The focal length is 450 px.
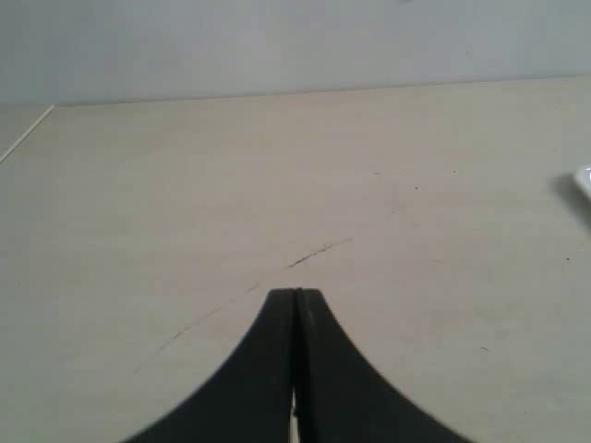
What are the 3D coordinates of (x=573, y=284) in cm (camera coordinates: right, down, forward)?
(20.9, 6.3, 34.4)

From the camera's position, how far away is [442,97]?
2.063ft

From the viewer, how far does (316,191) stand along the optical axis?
18.18 inches

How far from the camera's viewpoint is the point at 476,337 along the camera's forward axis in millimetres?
311

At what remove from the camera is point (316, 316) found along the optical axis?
99 millimetres

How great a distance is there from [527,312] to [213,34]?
503 mm

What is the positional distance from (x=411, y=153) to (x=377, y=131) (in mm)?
64

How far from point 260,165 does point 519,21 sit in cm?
40.3

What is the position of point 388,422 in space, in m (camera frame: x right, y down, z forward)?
(0.013, 0.030, 0.063)

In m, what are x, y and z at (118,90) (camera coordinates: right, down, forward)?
(-0.258, -0.161, 0.672)

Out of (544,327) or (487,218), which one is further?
(487,218)

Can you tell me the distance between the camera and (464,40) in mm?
626

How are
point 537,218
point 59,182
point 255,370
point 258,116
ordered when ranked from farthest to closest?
point 258,116, point 59,182, point 537,218, point 255,370

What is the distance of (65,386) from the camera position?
29.8cm

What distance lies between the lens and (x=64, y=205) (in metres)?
0.47

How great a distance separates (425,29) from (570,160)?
25.7 centimetres

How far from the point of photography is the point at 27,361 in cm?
31.6

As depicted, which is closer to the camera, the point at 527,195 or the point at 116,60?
the point at 527,195

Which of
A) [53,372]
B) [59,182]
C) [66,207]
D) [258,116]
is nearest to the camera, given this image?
[53,372]

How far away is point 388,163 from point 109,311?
31.2 centimetres

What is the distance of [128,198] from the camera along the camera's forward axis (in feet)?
1.54

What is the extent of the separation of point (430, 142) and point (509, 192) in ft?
0.38

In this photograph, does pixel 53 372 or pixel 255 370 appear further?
pixel 53 372
